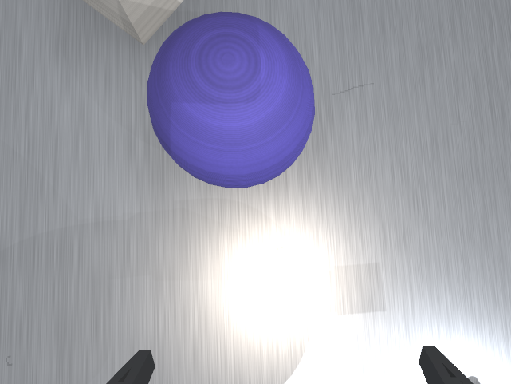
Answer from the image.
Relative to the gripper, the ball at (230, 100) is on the left.
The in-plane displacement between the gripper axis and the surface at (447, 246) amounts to 8.9 cm right and 1.3 cm up.
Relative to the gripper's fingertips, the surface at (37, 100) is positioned 12.3 cm left, 8.7 cm up and 7.9 cm forward.
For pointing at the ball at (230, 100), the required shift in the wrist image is up.
